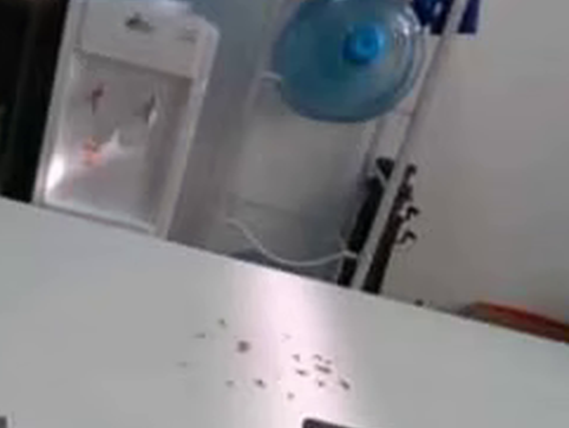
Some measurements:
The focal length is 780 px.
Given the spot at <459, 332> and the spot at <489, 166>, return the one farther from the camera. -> The spot at <489, 166>
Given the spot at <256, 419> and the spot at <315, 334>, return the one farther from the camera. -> The spot at <315, 334>
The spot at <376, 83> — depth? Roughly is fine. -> Approx. 1.5 metres
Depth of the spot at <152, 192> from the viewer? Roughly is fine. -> Approx. 1.6 metres
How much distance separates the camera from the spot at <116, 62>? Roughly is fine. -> Approx. 1.5 metres
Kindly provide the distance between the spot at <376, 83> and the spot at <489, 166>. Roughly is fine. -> Approx. 0.7 metres
